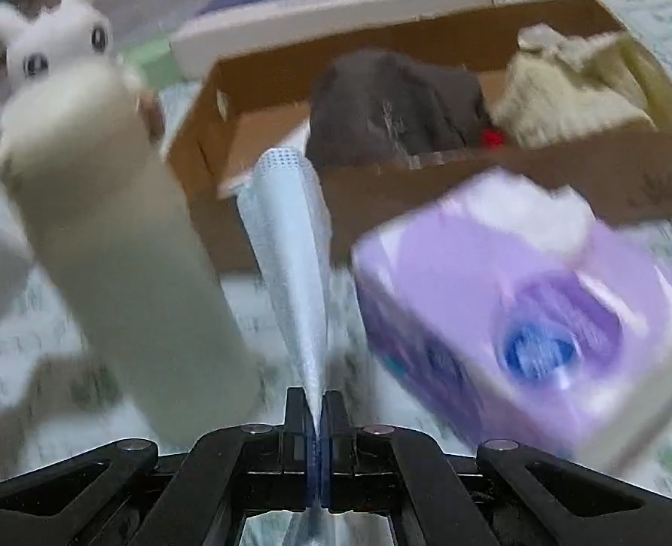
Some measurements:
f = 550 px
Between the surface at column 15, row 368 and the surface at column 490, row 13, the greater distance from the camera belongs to the surface at column 490, row 13.
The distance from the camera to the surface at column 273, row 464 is 9 cm.
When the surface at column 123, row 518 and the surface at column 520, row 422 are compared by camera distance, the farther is the surface at column 520, row 422.
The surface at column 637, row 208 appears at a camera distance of 30 cm.
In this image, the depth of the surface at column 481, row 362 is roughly 19 cm.
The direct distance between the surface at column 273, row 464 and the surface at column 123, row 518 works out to 3 cm.
